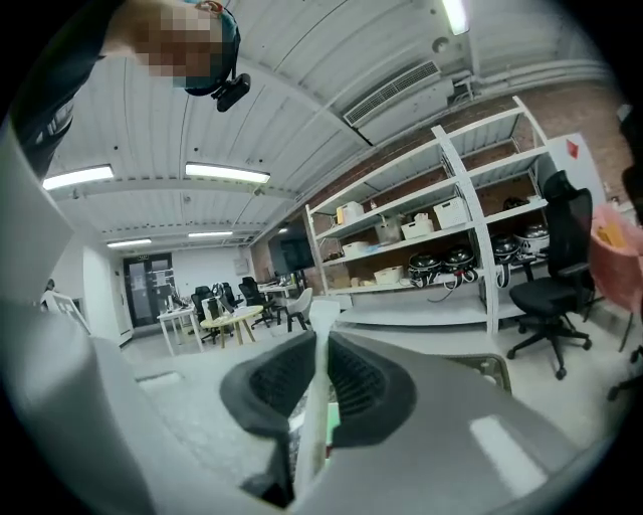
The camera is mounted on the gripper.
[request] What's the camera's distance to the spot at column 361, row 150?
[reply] 2.14 m
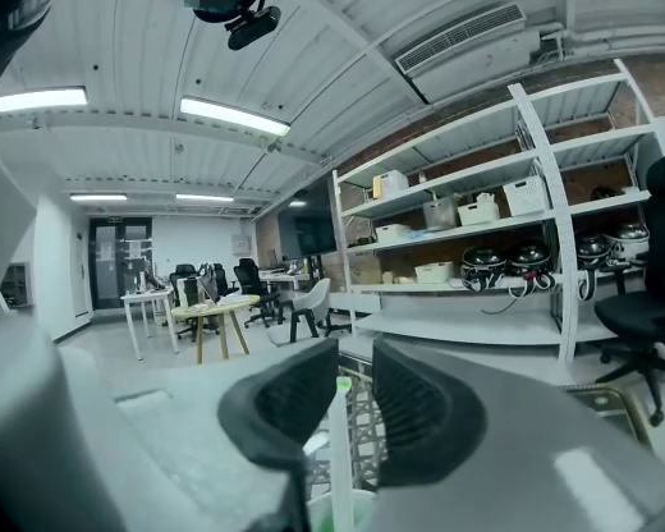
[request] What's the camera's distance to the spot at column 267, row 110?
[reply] 1.95 m
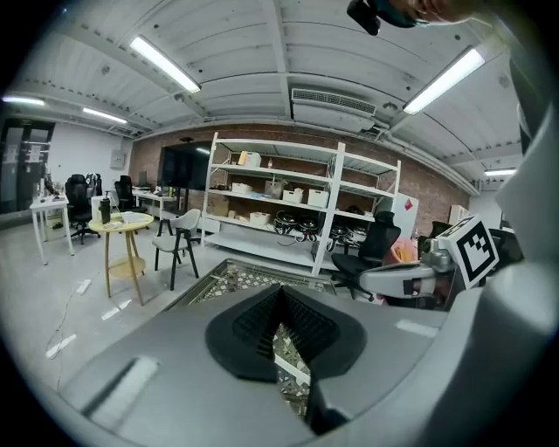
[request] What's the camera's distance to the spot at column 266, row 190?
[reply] 1.85 m
